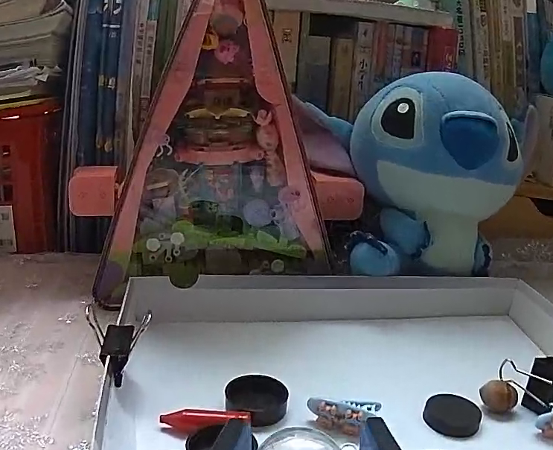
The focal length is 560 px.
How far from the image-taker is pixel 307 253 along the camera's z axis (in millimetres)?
418

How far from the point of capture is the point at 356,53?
51.8cm

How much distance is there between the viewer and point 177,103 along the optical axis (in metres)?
0.364

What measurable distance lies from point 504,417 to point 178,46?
0.306 metres

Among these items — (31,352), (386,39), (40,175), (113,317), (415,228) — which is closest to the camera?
(31,352)

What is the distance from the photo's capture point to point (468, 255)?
42.2 cm

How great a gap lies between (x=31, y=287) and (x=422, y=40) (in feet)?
1.370

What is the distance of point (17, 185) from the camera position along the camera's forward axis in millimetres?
449

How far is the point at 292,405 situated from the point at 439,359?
0.115 meters

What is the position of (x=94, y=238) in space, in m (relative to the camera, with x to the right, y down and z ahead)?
(-0.170, 0.010, 0.498)

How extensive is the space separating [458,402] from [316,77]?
0.354m

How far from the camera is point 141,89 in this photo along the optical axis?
46.8 centimetres

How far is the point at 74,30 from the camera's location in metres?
0.441

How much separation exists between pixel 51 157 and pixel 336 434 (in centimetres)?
34.4

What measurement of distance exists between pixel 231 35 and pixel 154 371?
0.729 feet

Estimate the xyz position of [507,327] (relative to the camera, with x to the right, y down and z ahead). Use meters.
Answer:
(0.180, 0.077, 0.401)

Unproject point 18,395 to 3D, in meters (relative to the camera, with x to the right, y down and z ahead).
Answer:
(-0.148, 0.092, 0.280)

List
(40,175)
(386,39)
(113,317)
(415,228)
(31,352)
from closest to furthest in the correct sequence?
(31,352) → (113,317) → (415,228) → (40,175) → (386,39)

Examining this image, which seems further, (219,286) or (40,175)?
(40,175)

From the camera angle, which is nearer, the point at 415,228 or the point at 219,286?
the point at 219,286

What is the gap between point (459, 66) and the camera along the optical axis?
54.0 centimetres

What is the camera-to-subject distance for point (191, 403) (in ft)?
0.949

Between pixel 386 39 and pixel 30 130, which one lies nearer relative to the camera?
pixel 30 130
